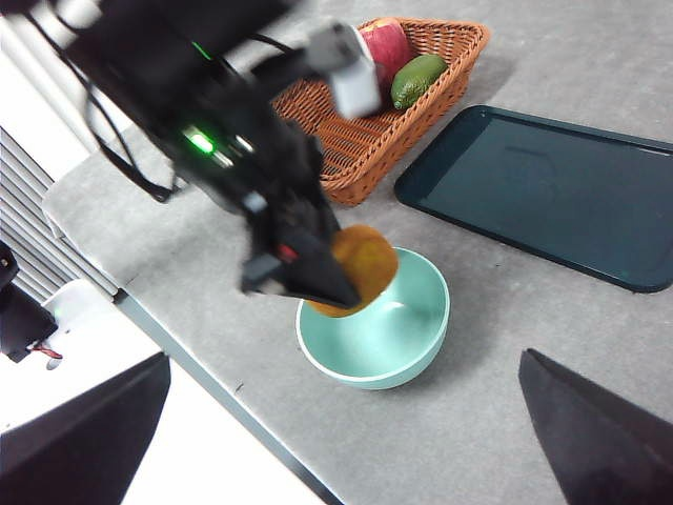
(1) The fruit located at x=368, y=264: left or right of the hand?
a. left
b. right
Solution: b.
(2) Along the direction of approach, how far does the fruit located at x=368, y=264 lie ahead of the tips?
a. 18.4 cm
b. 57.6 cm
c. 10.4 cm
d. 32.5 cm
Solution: a.
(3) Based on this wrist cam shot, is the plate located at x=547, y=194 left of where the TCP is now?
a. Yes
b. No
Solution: b.
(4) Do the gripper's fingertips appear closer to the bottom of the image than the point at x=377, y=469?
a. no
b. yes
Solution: a.
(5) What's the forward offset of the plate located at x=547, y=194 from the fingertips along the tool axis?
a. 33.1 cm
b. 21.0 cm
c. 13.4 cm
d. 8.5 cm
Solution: a.
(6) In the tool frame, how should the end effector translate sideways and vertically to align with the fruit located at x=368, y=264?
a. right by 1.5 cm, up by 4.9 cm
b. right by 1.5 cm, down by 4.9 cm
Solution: b.
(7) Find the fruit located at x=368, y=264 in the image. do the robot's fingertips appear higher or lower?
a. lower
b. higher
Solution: a.
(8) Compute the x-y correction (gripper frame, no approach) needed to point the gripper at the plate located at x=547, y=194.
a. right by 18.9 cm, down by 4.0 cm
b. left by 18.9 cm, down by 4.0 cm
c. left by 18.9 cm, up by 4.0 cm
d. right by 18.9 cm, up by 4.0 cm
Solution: a.
